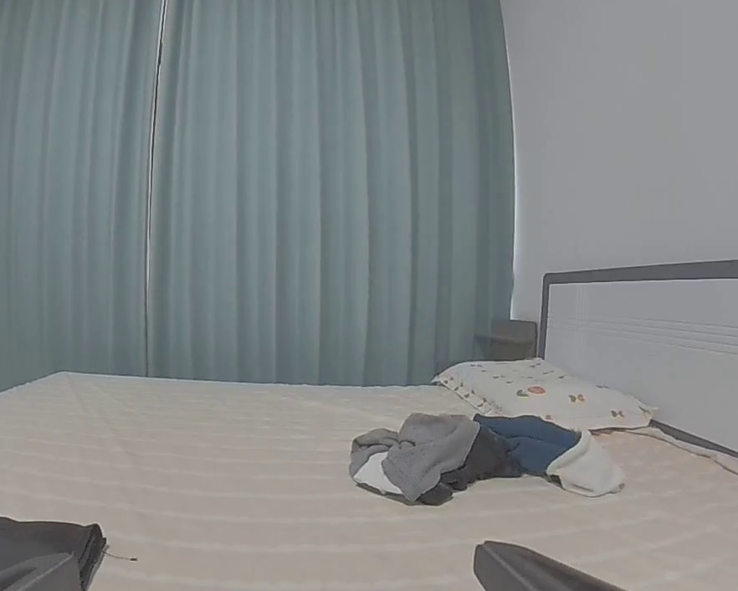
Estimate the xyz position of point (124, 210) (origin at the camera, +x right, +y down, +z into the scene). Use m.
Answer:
(-1.077, -0.406, 1.743)

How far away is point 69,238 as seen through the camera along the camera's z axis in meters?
1.689

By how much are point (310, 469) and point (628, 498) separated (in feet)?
1.917

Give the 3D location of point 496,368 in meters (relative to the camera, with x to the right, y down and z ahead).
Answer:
(0.451, 0.248, 1.523)

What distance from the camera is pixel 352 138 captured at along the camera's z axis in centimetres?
194.6

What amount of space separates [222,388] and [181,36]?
65.07 inches

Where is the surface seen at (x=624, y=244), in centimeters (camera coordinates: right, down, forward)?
(83.5, -17.2, 137.2)

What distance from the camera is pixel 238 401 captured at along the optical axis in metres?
1.265

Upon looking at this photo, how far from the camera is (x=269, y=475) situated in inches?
28.49

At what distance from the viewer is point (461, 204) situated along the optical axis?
204.8 centimetres

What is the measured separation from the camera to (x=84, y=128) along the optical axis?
169.9cm

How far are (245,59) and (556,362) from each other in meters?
1.850

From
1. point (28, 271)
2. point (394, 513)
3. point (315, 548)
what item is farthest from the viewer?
point (28, 271)

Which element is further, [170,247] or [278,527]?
[170,247]

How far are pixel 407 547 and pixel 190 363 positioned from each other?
1534 mm

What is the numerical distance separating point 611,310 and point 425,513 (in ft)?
3.470

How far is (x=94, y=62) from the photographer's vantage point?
1703mm

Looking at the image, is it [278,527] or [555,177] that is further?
[555,177]

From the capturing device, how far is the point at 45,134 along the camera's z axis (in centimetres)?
165.9

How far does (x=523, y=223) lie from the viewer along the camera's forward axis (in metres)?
2.030

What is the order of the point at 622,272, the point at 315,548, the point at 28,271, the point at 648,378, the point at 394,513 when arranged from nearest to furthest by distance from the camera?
the point at 315,548 < the point at 394,513 < the point at 648,378 < the point at 622,272 < the point at 28,271

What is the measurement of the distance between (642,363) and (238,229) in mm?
1583

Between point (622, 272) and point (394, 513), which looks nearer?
point (394, 513)
